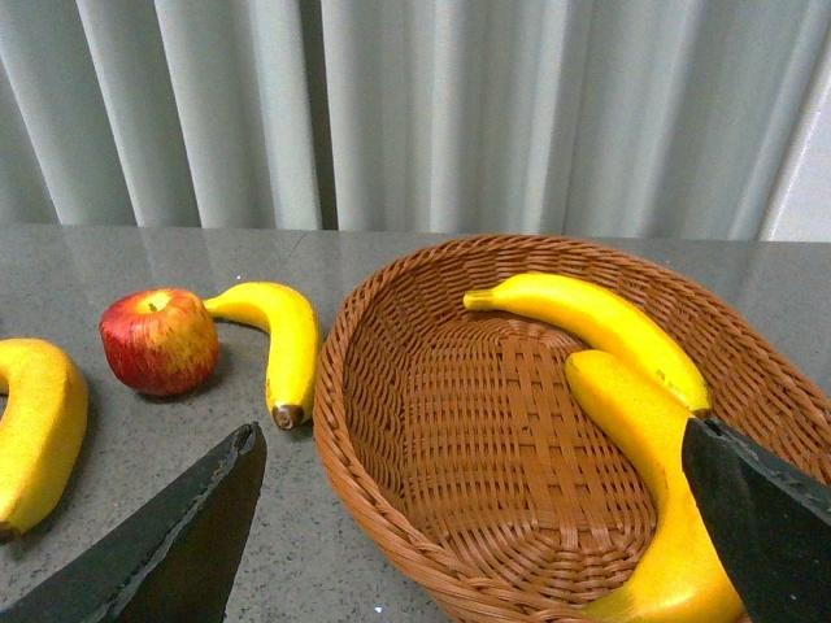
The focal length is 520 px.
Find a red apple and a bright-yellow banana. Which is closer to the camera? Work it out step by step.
Red apple: pixel (160, 340), depth ≈ 32.8 cm
Bright-yellow banana: pixel (578, 305), depth ≈ 38.6 cm
Compare the depths: 32.8 < 38.6
Answer: red apple
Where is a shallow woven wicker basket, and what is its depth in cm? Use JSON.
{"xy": [462, 454], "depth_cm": 29.8}
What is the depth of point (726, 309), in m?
0.336
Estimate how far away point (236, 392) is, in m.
0.362
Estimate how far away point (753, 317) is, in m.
0.467
